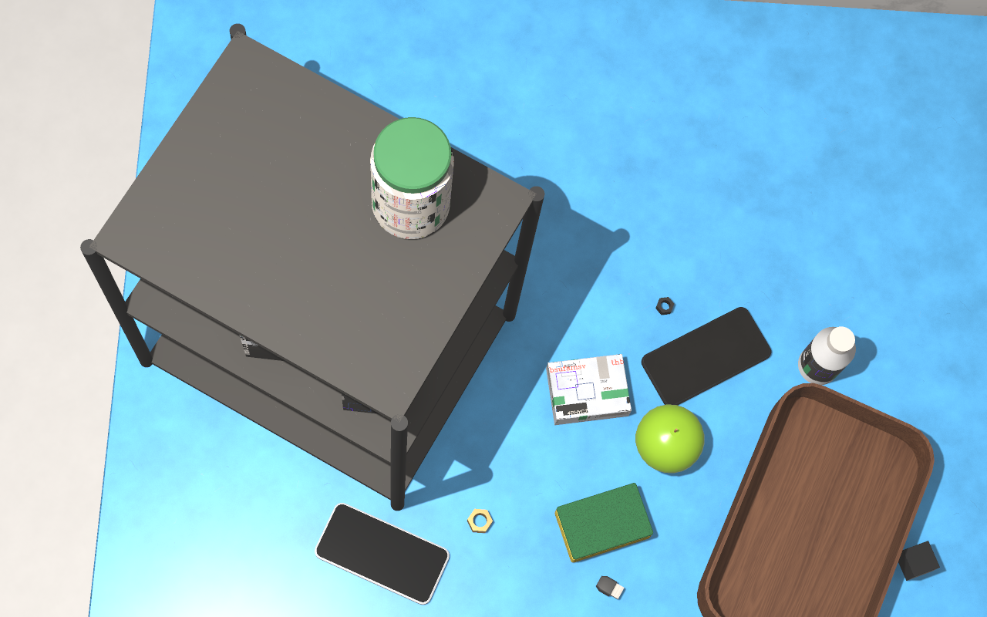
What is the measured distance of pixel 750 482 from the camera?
201.7 centimetres

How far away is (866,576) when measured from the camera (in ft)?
6.531

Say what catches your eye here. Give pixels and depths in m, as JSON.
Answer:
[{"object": "nut", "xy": [665, 301], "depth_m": 2.075}, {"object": "block", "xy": [917, 561], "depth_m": 1.969}]

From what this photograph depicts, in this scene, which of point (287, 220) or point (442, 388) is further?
point (442, 388)

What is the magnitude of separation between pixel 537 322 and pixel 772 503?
0.357 m

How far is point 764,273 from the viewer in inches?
82.72

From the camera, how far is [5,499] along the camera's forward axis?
2.627m

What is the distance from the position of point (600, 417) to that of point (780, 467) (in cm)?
22.5

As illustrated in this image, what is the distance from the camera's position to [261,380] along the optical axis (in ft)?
5.928

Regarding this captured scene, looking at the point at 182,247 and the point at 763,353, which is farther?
the point at 763,353

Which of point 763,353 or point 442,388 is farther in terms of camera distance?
point 763,353

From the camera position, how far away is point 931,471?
1982 millimetres

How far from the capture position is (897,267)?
211.4 cm

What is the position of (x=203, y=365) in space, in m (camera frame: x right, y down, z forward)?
(-0.347, 0.069, 2.013)

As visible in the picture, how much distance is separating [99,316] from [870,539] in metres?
1.329

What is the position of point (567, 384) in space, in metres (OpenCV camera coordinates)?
(0.088, 0.091, 2.012)

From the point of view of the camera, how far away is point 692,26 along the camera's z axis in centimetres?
219.8

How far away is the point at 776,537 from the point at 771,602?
0.253ft
